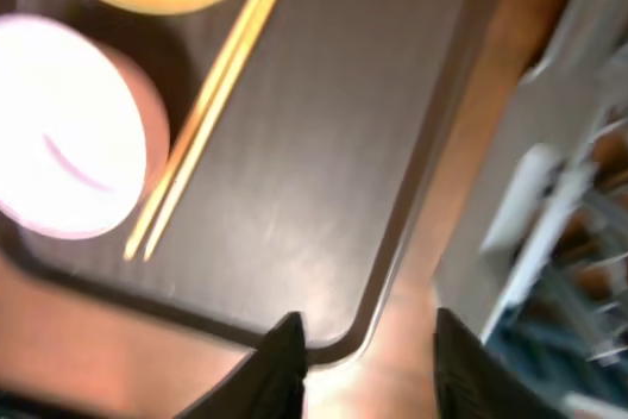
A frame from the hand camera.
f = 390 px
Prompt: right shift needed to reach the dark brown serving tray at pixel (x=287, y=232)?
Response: Nope.

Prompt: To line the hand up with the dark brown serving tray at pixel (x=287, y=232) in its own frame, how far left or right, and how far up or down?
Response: Move the gripper 5.3 cm left and 6.0 cm down.

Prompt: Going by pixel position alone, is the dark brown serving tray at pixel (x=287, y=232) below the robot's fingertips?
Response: Nope.

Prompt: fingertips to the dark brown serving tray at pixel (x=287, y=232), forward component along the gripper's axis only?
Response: Something like 16.5 cm.

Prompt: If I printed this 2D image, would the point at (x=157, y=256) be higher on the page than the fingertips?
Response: Yep.

